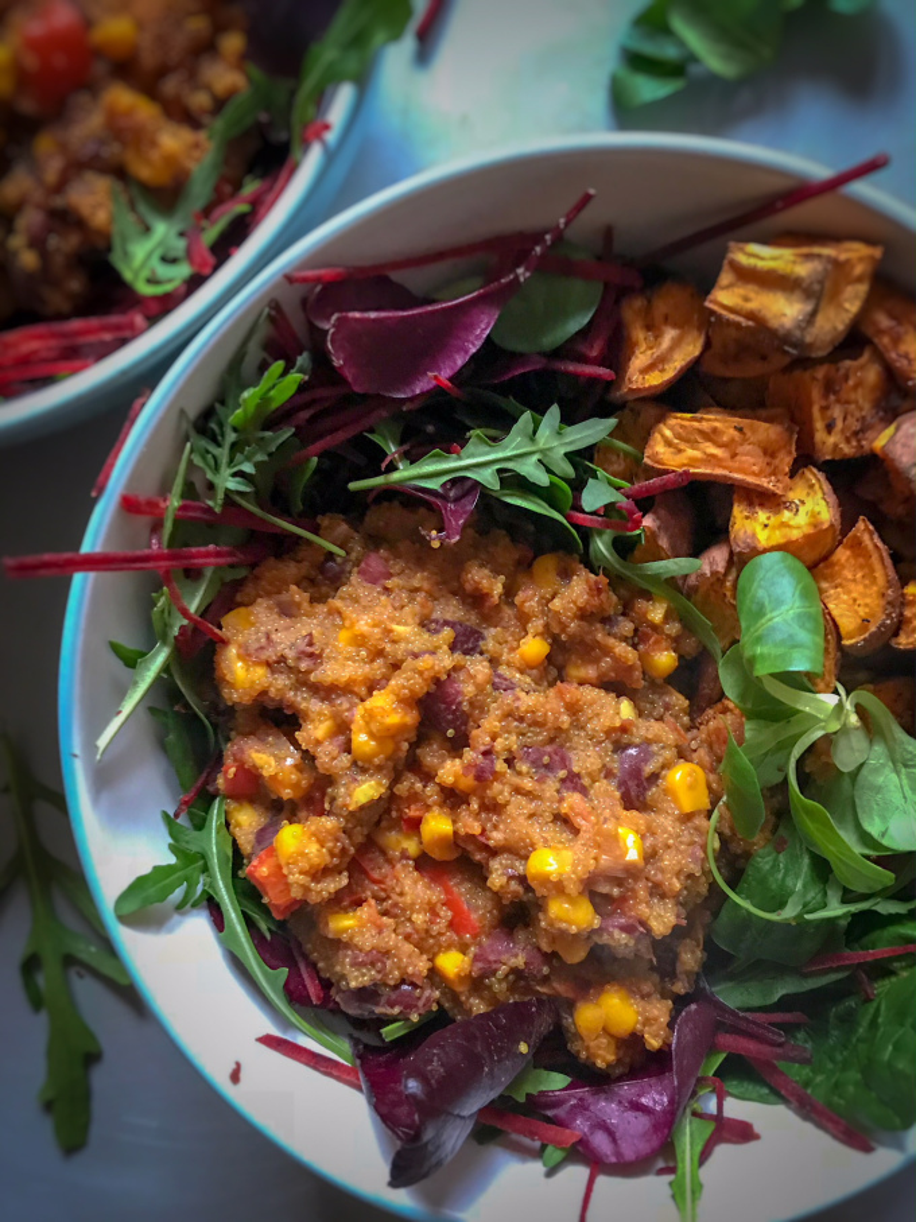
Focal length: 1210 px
<question>How wide is the roasted sweet potato cube seen at (796, 290), so I know how far to open the claw? Use cm. No need to be exact.</question>
<answer>Best guess: 2 cm.</answer>
<question>How wide is the food mound in bowl seen at (470, 779), so I know how far to open the claw? Use cm. No need to be exact.</question>
<answer>Best guess: 10 cm.</answer>
<question>Could you tell me whether the green arugula leaf seen at (228, 903) would fit into a gap 4 cm wide? (yes/no)</question>
<answer>Yes.</answer>
<question>Please determine how far apart the diced red bell pepper seen at (451, 897) and the roasted sweet potato cube seen at (796, 290) are. Use cm. No need to be exact.</question>
<answer>About 14 cm apart.</answer>
<question>distance from camera to the diced red bell pepper seen at (451, 897)? Use cm. No need to be exact.</question>
<answer>I'd estimate 25 cm.</answer>
<question>What is the length of the purple beet leaf seen at (427, 329) at its widest or tallest, whichever is longer? Use cm. No need to be exact.</question>
<answer>close to 6 cm</answer>
<question>How long is the shredded raw beetroot strip seen at (481, 1116) from one end to the other? Use cm. No need to be exact.</question>
<answer>7 cm, roughly.</answer>
<question>Okay, and how long is the roasted sweet potato cube seen at (796, 290)? Use cm. No need to be exact.</question>
<answer>Around 3 cm long.</answer>
